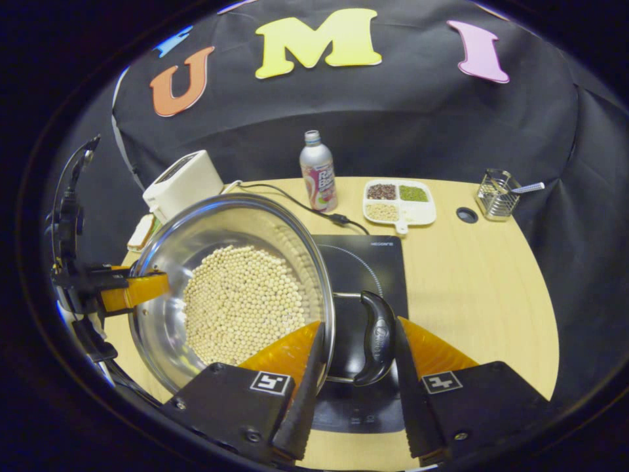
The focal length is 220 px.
1. Next, the distance between the spot at column 479, row 169 and the black induction cooktop located at column 363, row 262. Report lengths in cm. Answer in JSON.
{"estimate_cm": 55.8}
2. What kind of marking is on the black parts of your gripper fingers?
Each one has a square black-and-white marker, like a printed tag.
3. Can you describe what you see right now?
My gripper is at the handle of a metal pot full of pale round beans, on a wooden table with a black cooktop, a bottle, a divided tray of beans and a white toaster-like appliance, with colorful letters on a dark cloth behind.
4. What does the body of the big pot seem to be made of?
Shiny metal, likely stainless steel
5. From the camera, how far is the black induction cooktop located at column 363, row 262? Report lengths in cm. Answer in JSON.
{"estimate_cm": 30.2}
